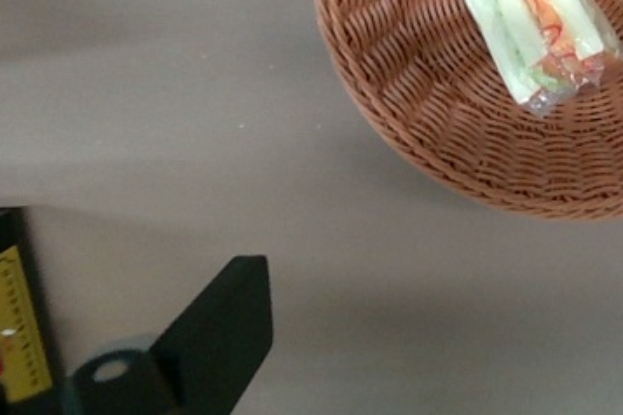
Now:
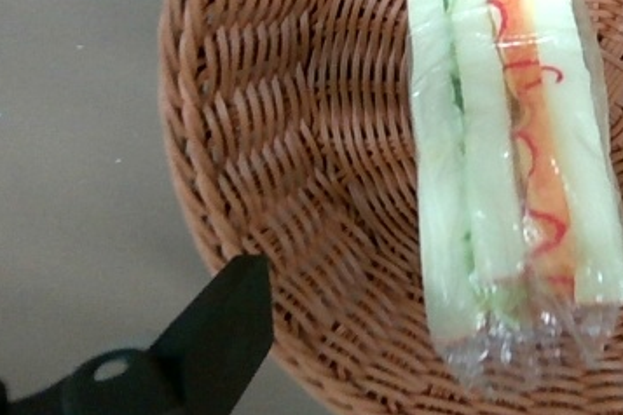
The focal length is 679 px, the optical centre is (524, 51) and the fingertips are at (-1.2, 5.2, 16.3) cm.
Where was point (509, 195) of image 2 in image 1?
[529, 24]
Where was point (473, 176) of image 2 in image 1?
[509, 23]
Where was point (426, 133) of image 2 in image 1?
[479, 13]
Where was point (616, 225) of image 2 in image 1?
[587, 17]
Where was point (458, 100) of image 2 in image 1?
out of view
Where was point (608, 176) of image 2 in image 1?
out of view
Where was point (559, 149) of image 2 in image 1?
out of view
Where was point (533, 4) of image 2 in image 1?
out of view
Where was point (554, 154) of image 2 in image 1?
out of view
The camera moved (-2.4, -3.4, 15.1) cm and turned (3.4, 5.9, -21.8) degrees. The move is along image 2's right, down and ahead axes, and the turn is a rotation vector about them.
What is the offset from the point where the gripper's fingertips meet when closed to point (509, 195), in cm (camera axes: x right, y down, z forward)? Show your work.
Match in image 1: (529, 24)
Lens distortion: small
With the camera's turn undone = (529, 24) rotated by (-3.4, -5.9, 21.8) degrees = (463, 54)
Parallax in y = 54 − 195 = -141 px
Pixels from centre = 54 − 51 = 3 px
Depth = (focal length × move down − pixels from centre × move ahead) / parallax = (679 × (-3.4) − 3 × 15.1) / (-141) = (-2308.6 − 45.3) / (-141) = -2353.9 / (-141) = 16.7 cm
Right of the camera = (x − centre x) × depth / focal length = (509 − 524) × 16.7 / 679 = -0.4 cm
Down from the camera = (y − centre y) × depth / focal length = (195 − 51) × 16.7 / 679 = 3.5 cm
Offset = (right, down, depth) − fingertips = (-0.4, 3.5, 16.7) − (-1.2, 5.2, 16.3) = (0.8, -1.7, 0.4) cm
Between the fingers? maybe
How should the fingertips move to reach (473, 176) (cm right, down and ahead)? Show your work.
Match in image 1: (509, 23)
Lens distortion: small
With the camera's turn undone = (509, 23) rotated by (-3.4, -5.9, 21.8) degrees = (444, 46)
Parallax in y = 46 − 176 = -130 px
Pixels from centre = 46 − 51 = -5 px
Depth = (focal length × move down − pixels from centre × move ahead) / parallax = (679 × (-3.4) − (-5) × 15.1) / (-130) = (-2308.6 − (-75.5)) / (-130) = -2233.1 / (-130) = 17.2 cm
Right of the camera = (x − centre x) × depth / focal length = (473 − 524) × 17.2 / 679 = -1.3 cm
Down from the camera = (y − centre y) × depth / focal length = (176 − 51) × 17.2 / 679 = 3.2 cm
Offset = (right, down, depth) − fingertips = (-1.3, 3.2, 17.2) − (-1.2, 5.2, 16.3) = (-0.1, -2.0, 0.9) cm
Between the fingers? no
